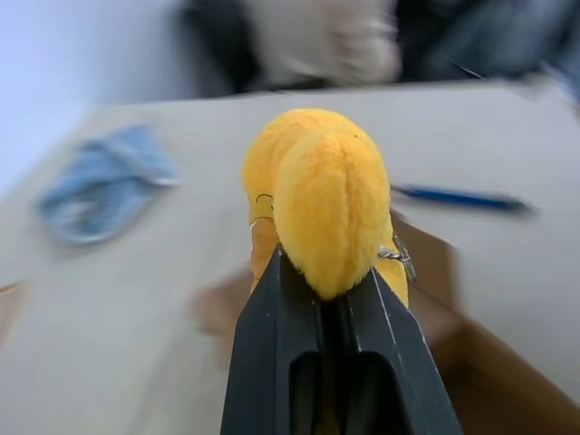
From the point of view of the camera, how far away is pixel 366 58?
2.848ft

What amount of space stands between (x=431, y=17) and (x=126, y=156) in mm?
781

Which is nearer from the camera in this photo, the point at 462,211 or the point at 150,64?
the point at 462,211

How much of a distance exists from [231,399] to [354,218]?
3.7 centimetres

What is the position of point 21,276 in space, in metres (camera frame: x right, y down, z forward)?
(-0.333, 0.071, 0.438)

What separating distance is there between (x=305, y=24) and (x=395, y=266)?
36.08 inches

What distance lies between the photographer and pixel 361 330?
0.199 feet

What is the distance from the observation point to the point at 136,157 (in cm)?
49.2

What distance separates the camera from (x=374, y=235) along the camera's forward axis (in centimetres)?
6.7

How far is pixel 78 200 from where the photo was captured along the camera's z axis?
1.618 feet

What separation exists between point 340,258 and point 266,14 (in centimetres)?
96.8

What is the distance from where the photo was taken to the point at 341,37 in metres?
0.854

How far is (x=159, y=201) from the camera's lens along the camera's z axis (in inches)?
19.30

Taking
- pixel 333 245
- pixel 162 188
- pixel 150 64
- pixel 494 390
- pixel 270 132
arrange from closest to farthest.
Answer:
pixel 333 245
pixel 270 132
pixel 494 390
pixel 162 188
pixel 150 64

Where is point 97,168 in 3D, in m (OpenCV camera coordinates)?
(-0.268, -0.072, 0.494)

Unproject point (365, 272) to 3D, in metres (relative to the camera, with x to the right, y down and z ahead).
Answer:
(0.014, 0.010, 0.067)

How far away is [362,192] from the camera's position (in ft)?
0.216

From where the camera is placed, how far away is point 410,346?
2.40 inches

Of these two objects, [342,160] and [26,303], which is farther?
[26,303]

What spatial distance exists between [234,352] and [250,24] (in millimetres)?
1015

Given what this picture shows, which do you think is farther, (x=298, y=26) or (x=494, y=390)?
(x=298, y=26)

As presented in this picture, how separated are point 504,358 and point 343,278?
0.222 metres

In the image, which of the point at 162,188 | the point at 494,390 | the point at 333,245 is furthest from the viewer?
the point at 162,188
